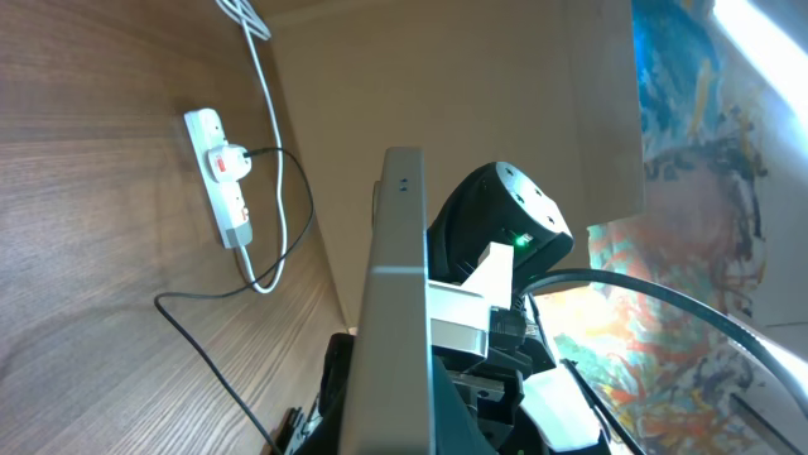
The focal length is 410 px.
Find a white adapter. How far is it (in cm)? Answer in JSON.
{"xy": [225, 166], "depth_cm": 56.5}
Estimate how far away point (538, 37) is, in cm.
87.6
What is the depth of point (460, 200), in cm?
24.8
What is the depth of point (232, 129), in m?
0.689
